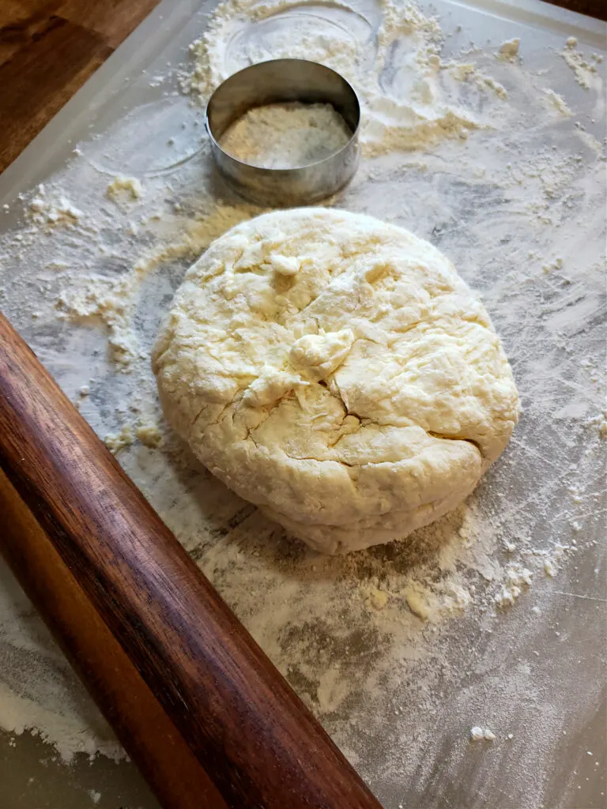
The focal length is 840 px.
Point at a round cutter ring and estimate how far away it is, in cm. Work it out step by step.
Location: (279, 92)
Opposite edges: (260, 62), (310, 201)
Size in pixels = √((310 − 260)² + (201 − 62)²) = 148 px
Physical size ≈ 7.5 cm
Depth = focal length × physical size / size in pixels = 840 × 7.5 / 148 = 42.6 cm
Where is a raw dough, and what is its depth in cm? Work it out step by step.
Location: (337, 376)
Opposite edges: (188, 276), (479, 473)
Size in pixels = √((479 − 188)² + (473 − 276)²) = 351 px
Physical size ≈ 13.6 cm
Depth = focal length × physical size / size in pixels = 840 × 13.6 / 351 = 32.5 cm
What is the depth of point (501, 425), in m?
0.324
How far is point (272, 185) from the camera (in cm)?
40.5
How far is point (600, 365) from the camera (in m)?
0.377
